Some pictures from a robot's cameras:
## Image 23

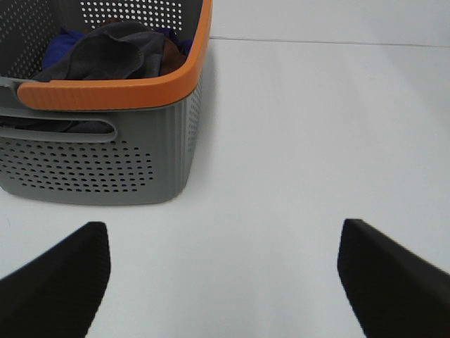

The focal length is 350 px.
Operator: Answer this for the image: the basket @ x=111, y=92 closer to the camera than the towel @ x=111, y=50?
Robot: yes
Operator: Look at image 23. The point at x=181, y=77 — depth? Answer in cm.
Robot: 29.5 cm
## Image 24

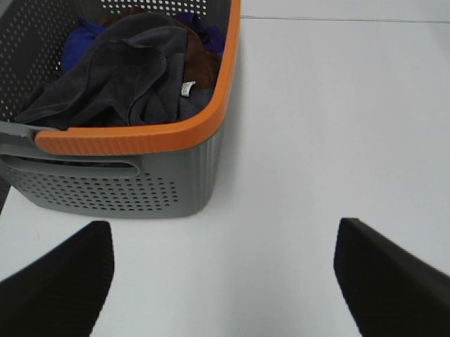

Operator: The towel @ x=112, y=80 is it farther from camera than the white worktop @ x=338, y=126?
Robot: no
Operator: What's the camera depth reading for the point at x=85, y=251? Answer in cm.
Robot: 9.8 cm
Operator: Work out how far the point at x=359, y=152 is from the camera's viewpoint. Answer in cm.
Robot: 48.9 cm
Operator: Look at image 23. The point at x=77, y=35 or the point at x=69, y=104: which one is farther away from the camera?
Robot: the point at x=77, y=35
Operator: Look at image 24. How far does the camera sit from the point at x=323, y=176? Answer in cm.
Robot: 46.7 cm
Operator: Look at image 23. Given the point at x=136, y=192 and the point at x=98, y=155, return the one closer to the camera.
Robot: the point at x=98, y=155
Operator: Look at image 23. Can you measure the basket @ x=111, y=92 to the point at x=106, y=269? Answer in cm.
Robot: 19.5 cm
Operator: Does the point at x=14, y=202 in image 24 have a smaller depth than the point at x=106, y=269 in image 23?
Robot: no
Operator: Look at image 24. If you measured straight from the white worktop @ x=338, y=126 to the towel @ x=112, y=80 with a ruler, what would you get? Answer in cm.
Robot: 32.4 cm
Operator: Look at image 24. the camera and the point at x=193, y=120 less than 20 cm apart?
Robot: no
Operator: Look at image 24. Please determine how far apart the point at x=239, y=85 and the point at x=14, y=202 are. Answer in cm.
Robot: 35.4 cm
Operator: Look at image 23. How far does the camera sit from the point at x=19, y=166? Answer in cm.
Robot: 36.7 cm
